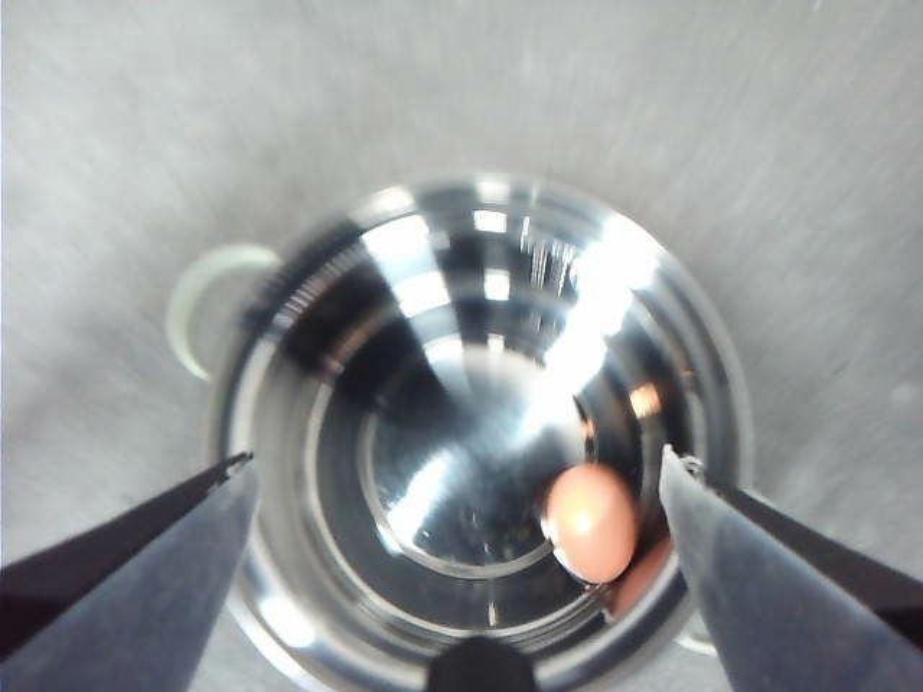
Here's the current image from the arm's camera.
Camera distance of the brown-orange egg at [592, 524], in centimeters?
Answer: About 31.1 cm
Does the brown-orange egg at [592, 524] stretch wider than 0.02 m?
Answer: Yep
